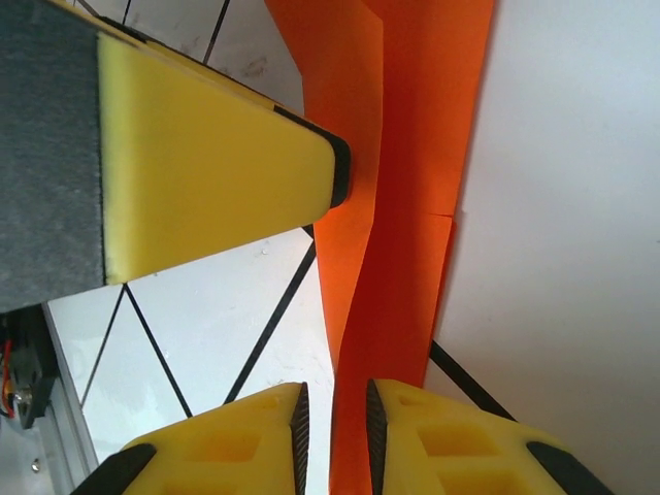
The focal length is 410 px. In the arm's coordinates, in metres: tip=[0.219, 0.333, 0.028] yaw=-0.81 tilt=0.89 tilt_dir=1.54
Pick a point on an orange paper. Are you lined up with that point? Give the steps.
Orange paper: at (384, 242)
Where the gripper would land if it went straight down: (383, 388)
Error right in the image ≈ 0.004 m
Error up in the image ≈ 0.038 m
Image right, in the arm's axes = (cos(yaw), sin(yaw)) = (cos(-0.81), sin(-0.81)) = (0.689, -0.724)
Image up, in the arm's axes = (-sin(yaw), cos(yaw)) = (0.724, 0.689)
Move = error right * image right + error up * image up = 0.004 * (0.689, -0.724) + 0.038 * (0.724, 0.689) = (0.030, 0.023) m
New position = tip + move = (0.219, 0.333) + (0.030, 0.023) = (0.249, 0.356) m
Length of the move = sqrt(0.030^2 + 0.023^2) = 0.038 m
Lined up (within 0.02 m)? 0.038 >= 0.02, so no
